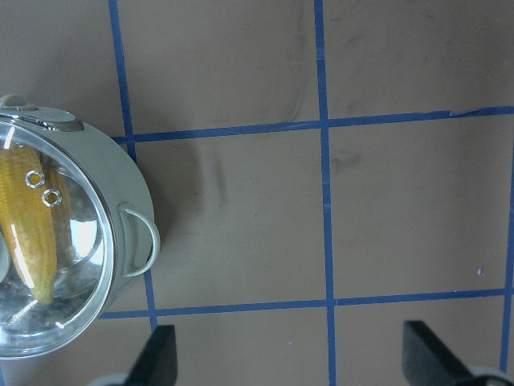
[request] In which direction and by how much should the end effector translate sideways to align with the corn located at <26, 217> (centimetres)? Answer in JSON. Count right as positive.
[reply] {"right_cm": -26.1}
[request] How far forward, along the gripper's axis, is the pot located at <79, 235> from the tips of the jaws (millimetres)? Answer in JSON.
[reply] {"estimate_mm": 241}
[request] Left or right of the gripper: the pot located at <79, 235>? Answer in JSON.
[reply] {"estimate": "left"}
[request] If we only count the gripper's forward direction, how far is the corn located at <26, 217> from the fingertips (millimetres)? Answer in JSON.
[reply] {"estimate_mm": 238}
